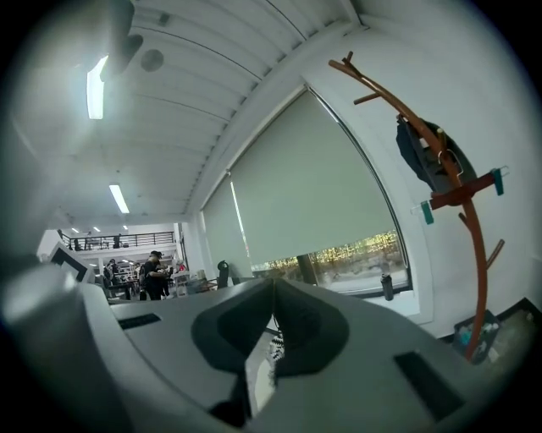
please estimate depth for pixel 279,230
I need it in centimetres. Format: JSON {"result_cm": 141.5}
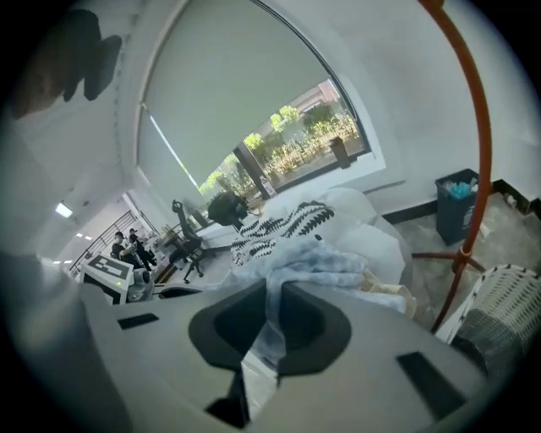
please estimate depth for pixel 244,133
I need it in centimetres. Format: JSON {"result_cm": 86.4}
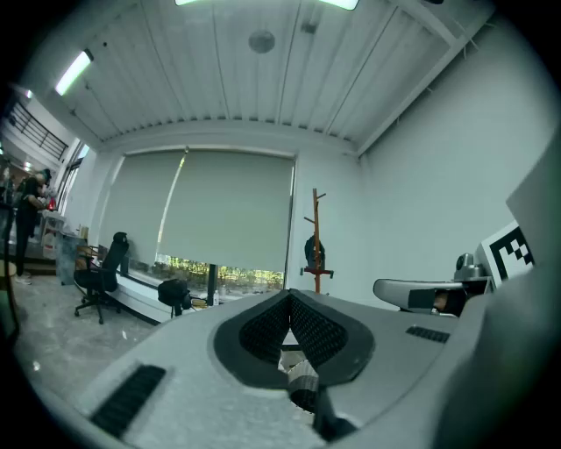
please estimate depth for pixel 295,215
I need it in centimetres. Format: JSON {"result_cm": 154.1}
